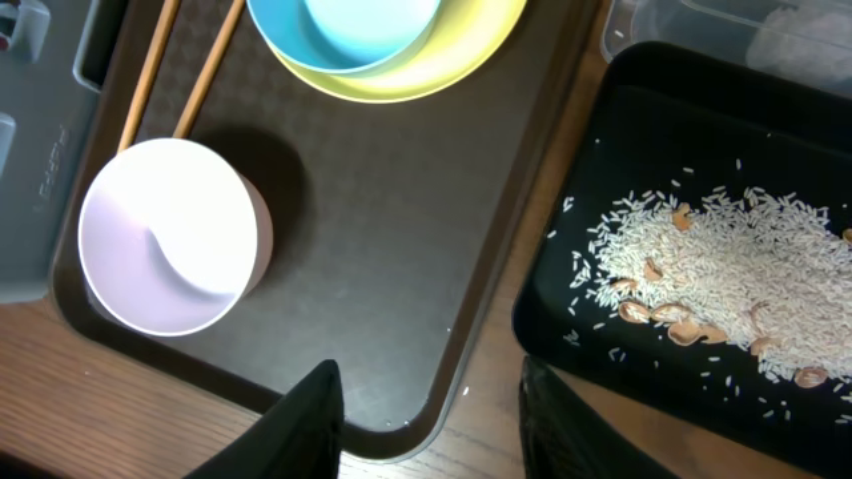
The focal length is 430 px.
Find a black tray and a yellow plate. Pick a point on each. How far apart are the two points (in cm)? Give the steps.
Black tray: pixel (392, 181), depth ≈ 29.1 cm
Yellow plate: pixel (474, 21), depth ≈ 27.5 cm
Offset in the image plane ≈ 11.4 cm
Depth offset = 29.1 − 27.5 = 1.6 cm
Straight-line distance = √(offset in the image plane² + depth offset²) = √(11.4² + 1.6²) = 11.5 cm
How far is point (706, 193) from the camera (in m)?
0.265
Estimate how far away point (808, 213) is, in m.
0.257
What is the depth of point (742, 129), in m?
0.262
